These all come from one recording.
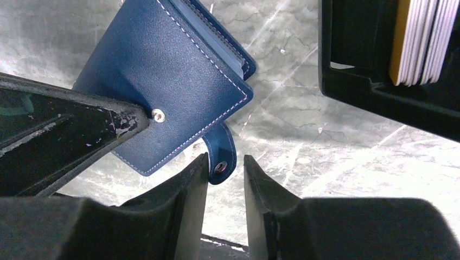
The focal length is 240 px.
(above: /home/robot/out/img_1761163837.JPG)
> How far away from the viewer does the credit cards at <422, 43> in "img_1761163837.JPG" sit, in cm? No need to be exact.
The camera is 7 cm from the credit cards at <422, 43> in "img_1761163837.JPG".
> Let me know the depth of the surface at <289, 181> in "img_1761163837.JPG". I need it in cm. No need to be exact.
Depth: 19 cm.
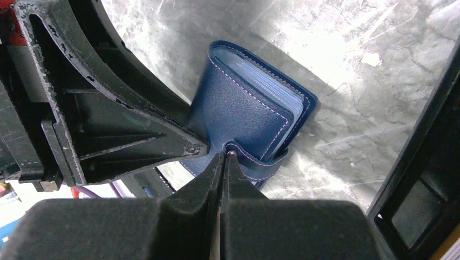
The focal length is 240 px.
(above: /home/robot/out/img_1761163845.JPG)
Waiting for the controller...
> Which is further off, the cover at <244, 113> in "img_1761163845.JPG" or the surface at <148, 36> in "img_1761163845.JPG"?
Farther: the surface at <148, 36> in "img_1761163845.JPG"
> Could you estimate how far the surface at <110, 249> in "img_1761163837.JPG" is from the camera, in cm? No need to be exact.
It's roughly 4 cm from the lens.
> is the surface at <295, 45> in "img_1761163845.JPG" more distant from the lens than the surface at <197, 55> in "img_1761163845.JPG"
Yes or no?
No.
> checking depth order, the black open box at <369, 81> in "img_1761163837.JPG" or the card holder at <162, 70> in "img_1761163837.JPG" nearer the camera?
The nearer one is the black open box.
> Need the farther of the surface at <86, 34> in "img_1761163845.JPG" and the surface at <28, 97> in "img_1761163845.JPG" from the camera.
That's the surface at <86, 34> in "img_1761163845.JPG".
